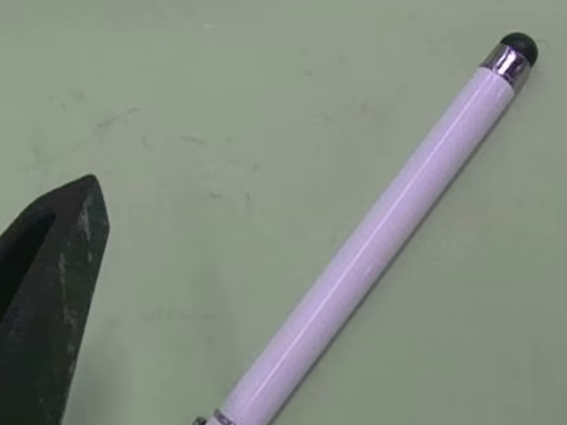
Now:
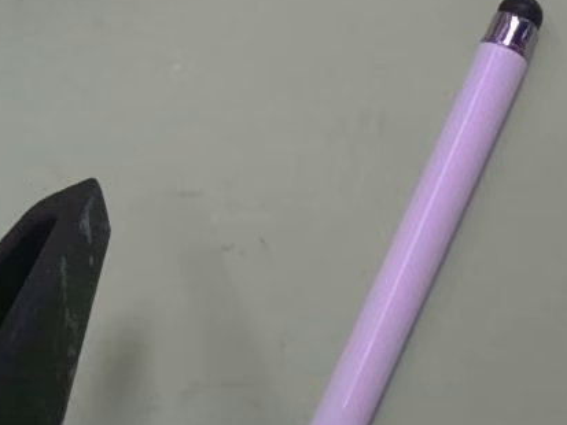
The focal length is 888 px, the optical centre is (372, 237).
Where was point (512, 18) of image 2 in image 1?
[511, 52]
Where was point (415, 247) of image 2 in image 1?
[382, 229]
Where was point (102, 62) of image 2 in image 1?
[142, 8]
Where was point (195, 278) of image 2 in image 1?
[181, 216]
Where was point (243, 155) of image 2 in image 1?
[249, 117]
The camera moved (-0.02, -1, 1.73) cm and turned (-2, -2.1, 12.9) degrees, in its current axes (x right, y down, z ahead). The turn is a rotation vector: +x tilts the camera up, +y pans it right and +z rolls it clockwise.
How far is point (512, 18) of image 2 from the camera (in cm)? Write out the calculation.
In image 1: (511, 52)
Lens distortion: small
Corrected for the turn = (511, 52) rotated by (2, 2.1, -12.9) degrees = (497, -12)
Parallax in y = -12 − 18 = -30 px
Pixels from centre = -12 − 237 = -249 px
Depth = (focal length × move down − pixels from centre × move ahead) ÷ parallax = (888 × (-1) − (-249) × 1.73) ÷ (-30) = (-888 − (-430.77)) ÷ (-30) = -457.23 ÷ (-30) = 15.2 cm
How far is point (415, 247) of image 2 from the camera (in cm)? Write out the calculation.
In image 1: (382, 229)
Lens distortion: small
Corrected for the turn = (382, 229) rotated by (2, 2.1, -12.9) degrees = (409, 193)
Parallax in y = 193 − 247 = -54 px
Pixels from centre = 193 − 237 = -44 px
Depth = (focal length × move down − pixels from centre × move ahead) ÷ parallax = (888 × (-1) − (-44) × 1.73) ÷ (-54) = (-888 − (-76.12)) ÷ (-54) = -811.88 ÷ (-54) = 15.0 cm
